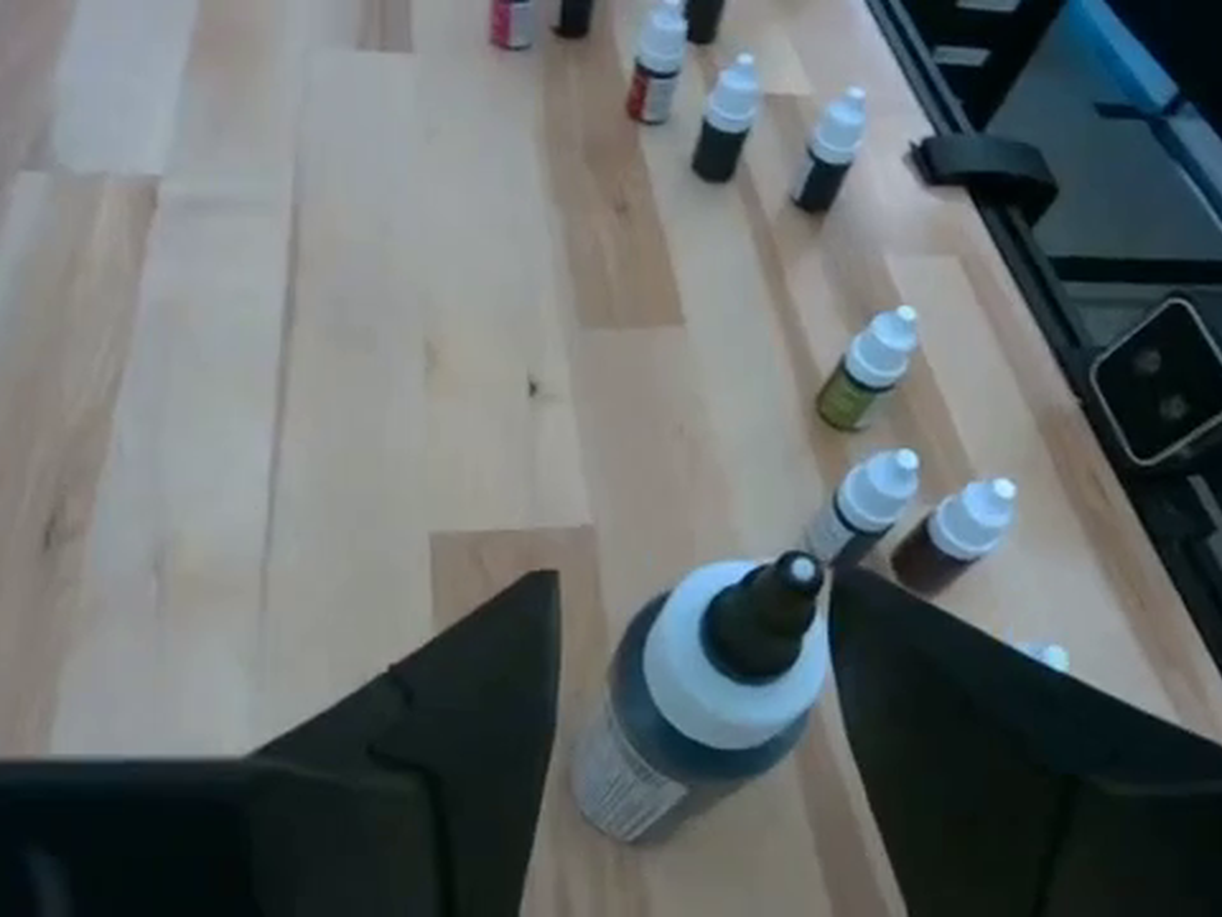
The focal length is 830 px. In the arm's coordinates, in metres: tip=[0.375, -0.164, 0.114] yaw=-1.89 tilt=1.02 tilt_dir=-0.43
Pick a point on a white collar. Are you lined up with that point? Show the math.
White collar: at (696, 727)
Spot straight below the gripper: (669, 672)
Error right in the image: about 0.004 m
Error up in the image: about -0.007 m
Image right, in the arm's axes = (cos(yaw), sin(yaw)) = (cos(-1.89), sin(-1.89)) = (-0.314, -0.949)
Image up, in the arm's axes = (-sin(yaw), cos(yaw)) = (0.949, -0.314)
Move = error right * image right + error up * image up = 0.004 * (-0.314, -0.949) + (-0.007) * (0.949, -0.314) = (-0.008, -0.002) m
Goal = tip + move = (0.375, -0.164) + (-0.008, -0.002) = (0.367, -0.166) m
Distance to move = sqrt((-0.008)^2 + (-0.002)^2) = 0.008 m
Lined up (within 0.02 m)? 0.008 < 0.02, so yes
